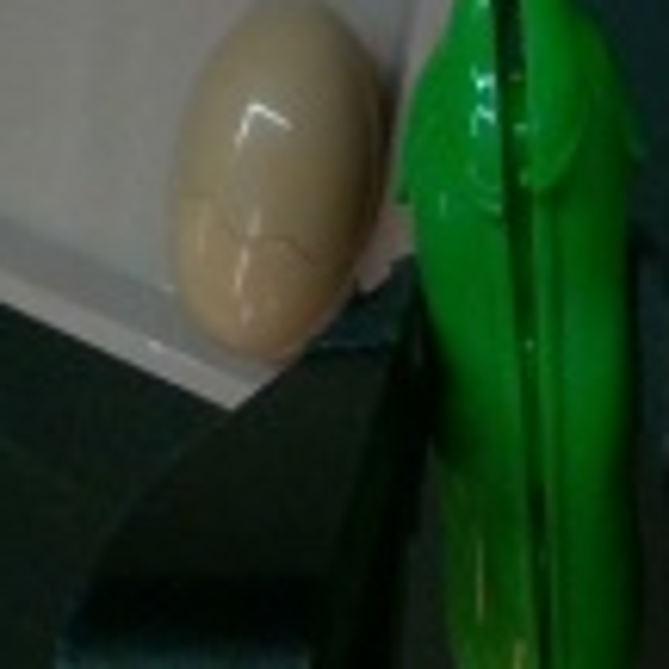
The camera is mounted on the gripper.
How much distance separates the camera from the surface at (275, 622)?
A. 140 millimetres
B. 76 millimetres
B

What's the distance to the surface at (343, 15) from the camera position?
A. 221 millimetres
B. 115 millimetres
A

Between the surface at (9, 653) and the surface at (343, 15), how far is it?
A. 668 millimetres
B. 271 millimetres
C. 173 millimetres
D. 426 millimetres
C

Can you tell me whether the surface at (232, 585) or the surface at (356, 213) is closer to the camera?
A. the surface at (356, 213)
B. the surface at (232, 585)
B

Need to know if the surface at (585, 554) is further from the camera than the surface at (9, 436).
A. Yes
B. No
B

Estimate the distance between the camera and the surface at (9, 653).
A. 590 millimetres
B. 154 millimetres
C. 302 millimetres
C

Taking depth into account, what's the distance between the surface at (275, 622) and the surface at (232, 585)?
4 millimetres

